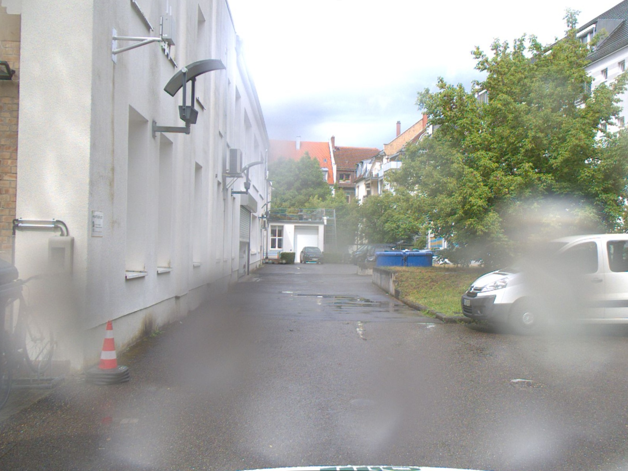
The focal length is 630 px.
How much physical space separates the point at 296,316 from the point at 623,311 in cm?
644

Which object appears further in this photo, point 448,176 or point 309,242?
point 309,242

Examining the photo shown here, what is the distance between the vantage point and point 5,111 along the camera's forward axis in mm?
7250

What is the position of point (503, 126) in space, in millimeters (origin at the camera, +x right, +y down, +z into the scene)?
(6739, -3689, 22269)

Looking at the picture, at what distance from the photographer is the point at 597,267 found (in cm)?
1176

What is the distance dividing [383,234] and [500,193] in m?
50.4

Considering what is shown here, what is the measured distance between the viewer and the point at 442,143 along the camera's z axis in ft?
83.6

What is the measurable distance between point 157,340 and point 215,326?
210cm

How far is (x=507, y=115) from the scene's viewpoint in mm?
22828

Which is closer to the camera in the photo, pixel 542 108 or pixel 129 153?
pixel 129 153

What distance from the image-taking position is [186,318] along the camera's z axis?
41.6 feet

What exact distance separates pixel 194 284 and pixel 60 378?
7.74 meters

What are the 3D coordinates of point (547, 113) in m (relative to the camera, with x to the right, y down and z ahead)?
(6.99, -3.46, 18.68)

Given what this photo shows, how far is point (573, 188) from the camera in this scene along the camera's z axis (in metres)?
19.0

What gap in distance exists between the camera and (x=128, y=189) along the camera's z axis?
9.72 m

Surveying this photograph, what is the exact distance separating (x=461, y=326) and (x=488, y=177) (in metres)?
8.65

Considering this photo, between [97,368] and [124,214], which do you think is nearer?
[97,368]

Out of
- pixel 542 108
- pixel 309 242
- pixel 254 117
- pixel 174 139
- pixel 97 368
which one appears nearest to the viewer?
pixel 97 368

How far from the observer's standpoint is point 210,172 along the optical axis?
54.8ft

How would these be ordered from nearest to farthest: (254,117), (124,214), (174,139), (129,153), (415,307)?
(124,214) → (129,153) → (174,139) → (415,307) → (254,117)

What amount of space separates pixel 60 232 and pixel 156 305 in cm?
378

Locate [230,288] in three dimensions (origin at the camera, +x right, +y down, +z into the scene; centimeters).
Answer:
(-294, 179, 2266)

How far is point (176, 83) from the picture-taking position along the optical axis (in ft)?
34.1
